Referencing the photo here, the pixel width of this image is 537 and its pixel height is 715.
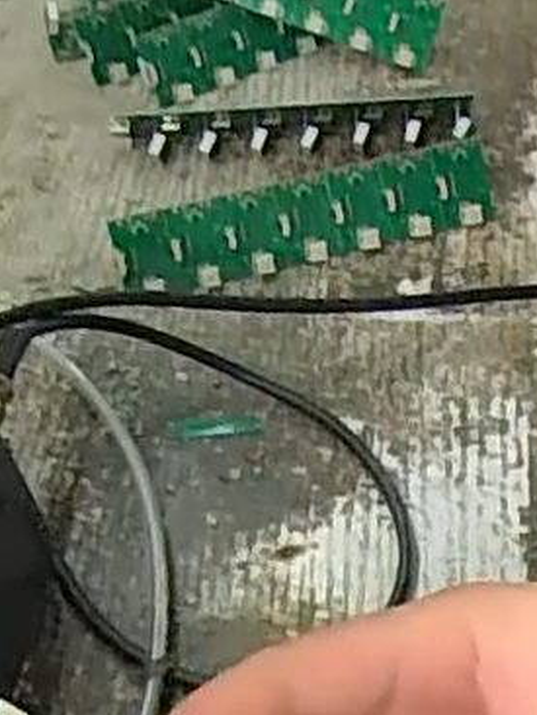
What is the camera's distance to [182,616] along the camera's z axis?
1.122 ft

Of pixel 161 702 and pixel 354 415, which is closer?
pixel 161 702

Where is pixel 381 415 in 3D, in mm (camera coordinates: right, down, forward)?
(37, 19, 380)

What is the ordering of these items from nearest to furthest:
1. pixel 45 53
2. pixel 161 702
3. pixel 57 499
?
pixel 161 702, pixel 57 499, pixel 45 53

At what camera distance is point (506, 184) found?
17.25 inches

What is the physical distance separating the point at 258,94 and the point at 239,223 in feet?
0.32

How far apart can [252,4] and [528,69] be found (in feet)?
0.39

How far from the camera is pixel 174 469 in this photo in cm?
37.5

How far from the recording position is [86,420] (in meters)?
0.39

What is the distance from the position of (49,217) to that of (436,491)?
0.621 feet

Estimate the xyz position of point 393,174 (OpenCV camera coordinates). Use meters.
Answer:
(0.045, -0.066, 0.421)

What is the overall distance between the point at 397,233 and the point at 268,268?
0.05m

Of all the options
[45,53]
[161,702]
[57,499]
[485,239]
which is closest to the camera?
[161,702]

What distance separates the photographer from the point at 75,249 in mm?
440

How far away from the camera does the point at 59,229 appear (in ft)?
1.47

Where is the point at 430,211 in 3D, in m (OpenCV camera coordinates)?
(0.059, -0.053, 0.426)

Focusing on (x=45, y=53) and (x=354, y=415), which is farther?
(x=45, y=53)

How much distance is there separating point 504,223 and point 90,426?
0.17m

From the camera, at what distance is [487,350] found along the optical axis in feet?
1.28

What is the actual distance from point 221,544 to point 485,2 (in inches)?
11.46

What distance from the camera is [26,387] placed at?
0.41 metres

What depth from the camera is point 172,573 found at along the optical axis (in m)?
0.35
